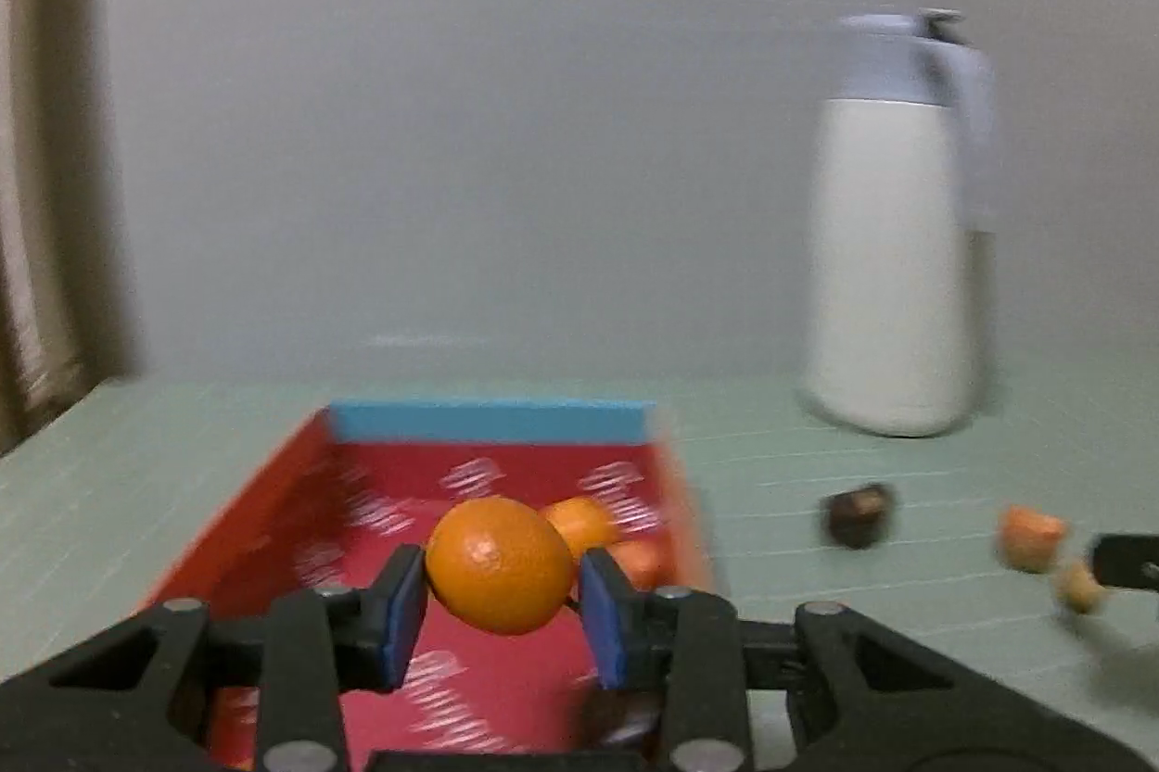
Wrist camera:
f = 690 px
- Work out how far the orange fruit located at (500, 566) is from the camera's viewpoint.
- approx. 13.7 cm
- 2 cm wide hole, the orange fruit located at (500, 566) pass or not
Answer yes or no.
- no
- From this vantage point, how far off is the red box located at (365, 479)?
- approx. 35.0 cm
